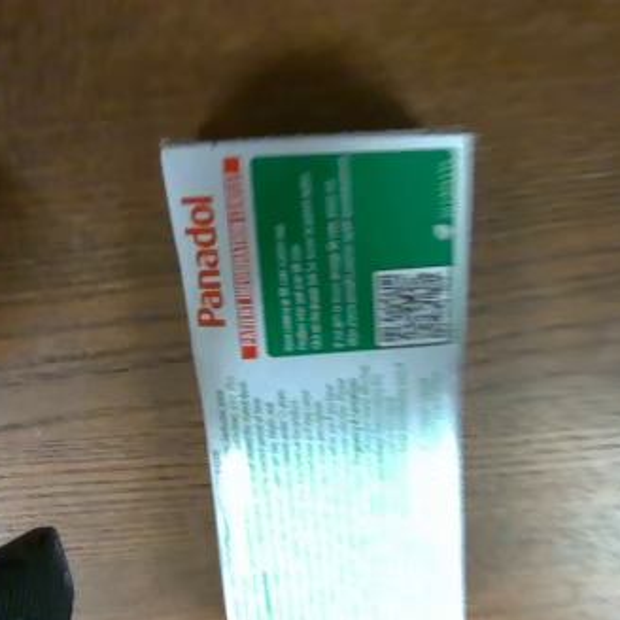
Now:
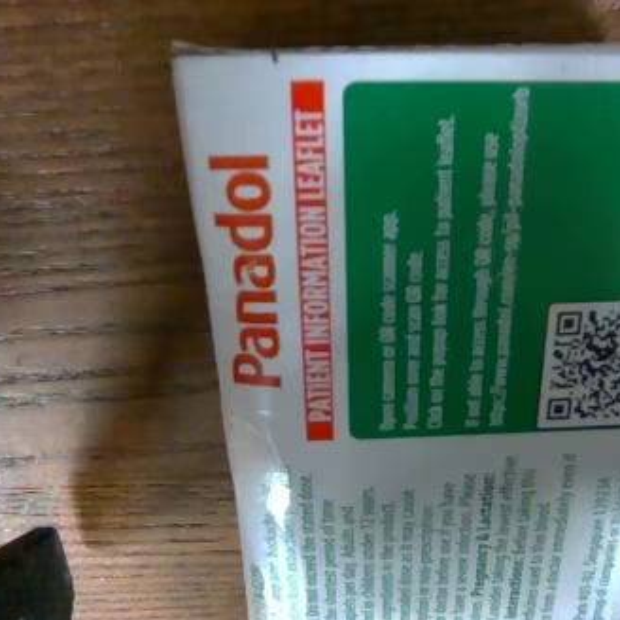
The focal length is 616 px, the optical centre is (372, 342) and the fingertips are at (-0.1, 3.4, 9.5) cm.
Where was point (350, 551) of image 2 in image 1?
[273, 433]
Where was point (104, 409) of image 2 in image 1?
[112, 378]
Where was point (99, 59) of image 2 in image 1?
[113, 150]
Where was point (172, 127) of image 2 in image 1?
[159, 186]
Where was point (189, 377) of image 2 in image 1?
[170, 351]
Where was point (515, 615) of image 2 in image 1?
[383, 478]
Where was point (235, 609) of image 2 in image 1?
[206, 533]
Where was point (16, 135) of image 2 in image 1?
[60, 197]
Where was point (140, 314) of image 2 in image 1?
[138, 309]
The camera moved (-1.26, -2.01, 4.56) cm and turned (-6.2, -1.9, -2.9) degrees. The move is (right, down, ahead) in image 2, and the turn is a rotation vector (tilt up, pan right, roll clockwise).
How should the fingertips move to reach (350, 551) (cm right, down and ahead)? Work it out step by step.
Same point in image 1: (273, 433)
Lens distortion: small
With the camera's turn undone = (273, 433) rotated by (6.2, 1.9, 2.9) degrees = (292, 361)
Disparity in y = 361 - 551 = -190 px
Pixels from centre = 361 - 342 = 19 px
Depth = (focal length * move down - pixels from centre * move ahead) / disparity = (616 * (-2.01) - 19 * 4.56) / (-190) = (-1238.16 - 86.64) / (-190) = -1324.8 / (-190) = 7.0 cm
Right of the camera = (x - centre x) * depth / focal length = (350 - 372) * 7.0 / 616 = -0.2 cm
Down from the camera = (y - centre y) * depth / focal length = (551 - 342) * 7.0 / 616 = 2.4 cm
From the fingertips = (right, down, depth) - fingertips = (-0.2, 2.4, 7.0) - (-0.1, 3.4, 9.5) = (-0.1, -1.0, -2.5) cm
Is that point where the fingertips would close? no
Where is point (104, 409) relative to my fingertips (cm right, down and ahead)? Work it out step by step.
Same point in image 1: (112, 378)
Lens distortion: small
With the camera's turn undone = (112, 378) rotated by (6.2, 1.9, 2.9) degrees = (136, 299)
Disparity in y = 299 - 409 = -110 px
Pixels from centre = 299 - 342 = -43 px
Depth = (focal length * move down - pixels from centre * move ahead) / disparity = (616 * (-2.01) - (-43) * 4.56) / (-110) = (-1238.16 - (-196.08)) / (-110) = -1042.08 / (-110) = 9.5 cm
Right of the camera = (x - centre x) * depth / focal length = (104 - 372) * 9.5 / 616 = -4.1 cm
Down from the camera = (y - centre y) * depth / focal length = (409 - 342) * 9.5 / 616 = 1.0 cm
From the fingertips = (right, down, depth) - fingertips = (-4.1, 1.0, 9.5) - (-0.1, 3.4, 9.5) = (-4.0, -2.4, 0.0) cm
Is that point where the fingertips would close? no
